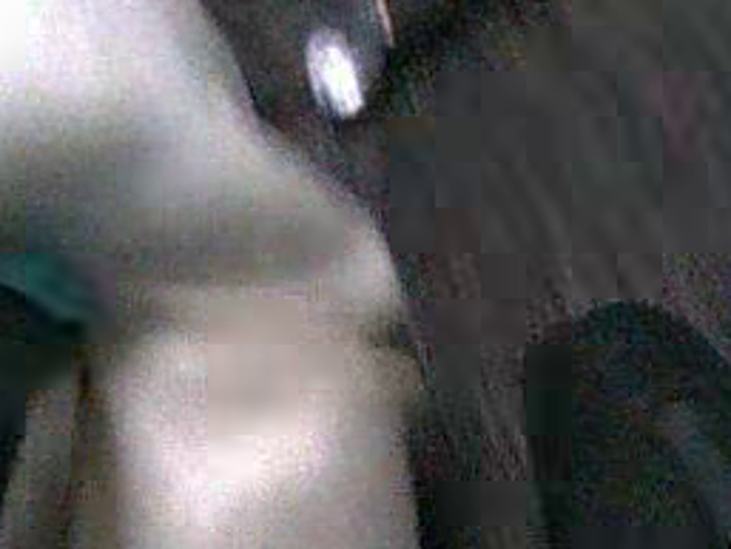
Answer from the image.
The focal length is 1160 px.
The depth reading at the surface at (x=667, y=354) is 94 millimetres.
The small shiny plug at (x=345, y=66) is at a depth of 175 millimetres.
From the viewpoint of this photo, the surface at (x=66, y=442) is 91 millimetres away.
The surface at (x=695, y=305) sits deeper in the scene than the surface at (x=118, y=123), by 37 millimetres.
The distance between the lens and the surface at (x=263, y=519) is 98 millimetres.
